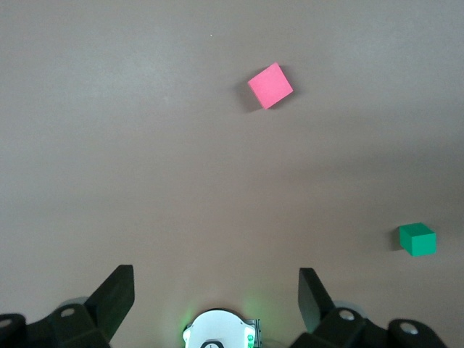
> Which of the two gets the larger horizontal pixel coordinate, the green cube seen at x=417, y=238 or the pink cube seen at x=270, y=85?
the green cube
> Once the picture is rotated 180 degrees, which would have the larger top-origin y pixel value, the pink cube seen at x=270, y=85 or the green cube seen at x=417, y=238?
the pink cube
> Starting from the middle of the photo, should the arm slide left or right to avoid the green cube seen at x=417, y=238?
left
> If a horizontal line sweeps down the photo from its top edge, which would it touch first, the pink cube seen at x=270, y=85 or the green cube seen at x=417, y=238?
the pink cube
